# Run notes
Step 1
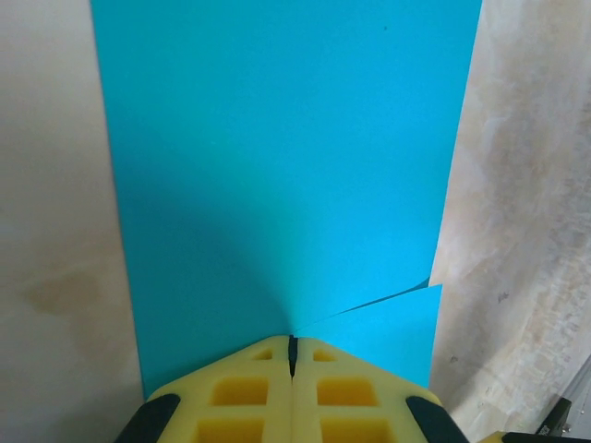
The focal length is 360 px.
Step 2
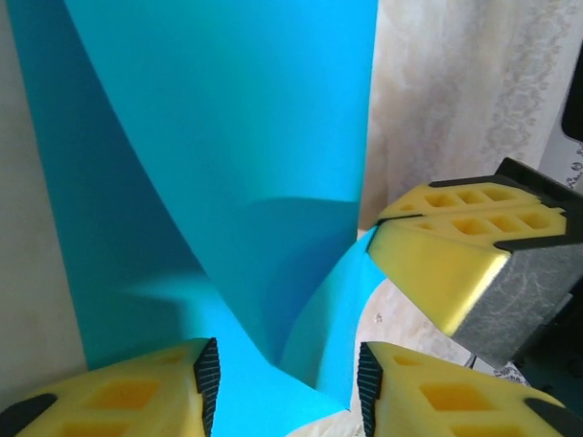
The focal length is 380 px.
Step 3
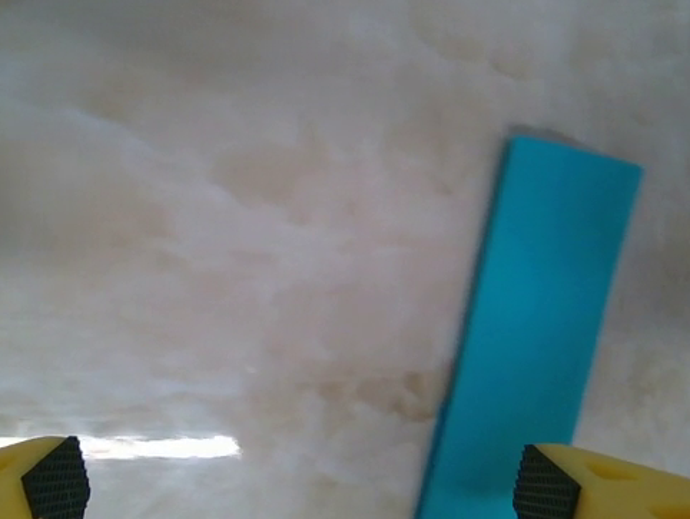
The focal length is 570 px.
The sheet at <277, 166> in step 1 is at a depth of 78 millimeters.
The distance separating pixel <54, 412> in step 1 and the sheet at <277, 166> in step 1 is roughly 61 millimeters.
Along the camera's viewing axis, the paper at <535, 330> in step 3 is 240 millimeters out.
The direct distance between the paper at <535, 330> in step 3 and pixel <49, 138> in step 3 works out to 196 millimeters.
